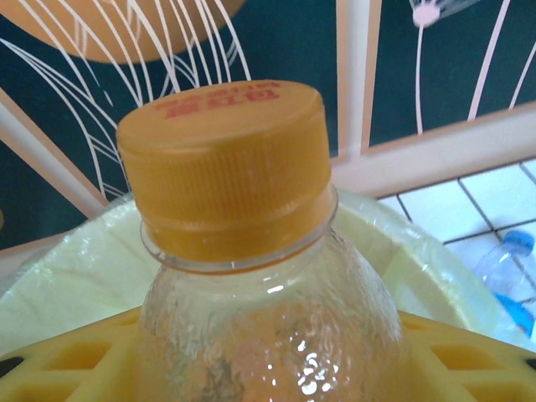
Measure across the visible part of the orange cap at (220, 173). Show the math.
Real span ≈ 4.0 cm
Edges: (131, 187), (328, 158)
Apparent span = √((328 - 131)² + (187 - 158)²) = 199 px
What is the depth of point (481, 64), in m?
0.377
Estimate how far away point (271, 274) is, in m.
0.066
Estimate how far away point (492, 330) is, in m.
0.135
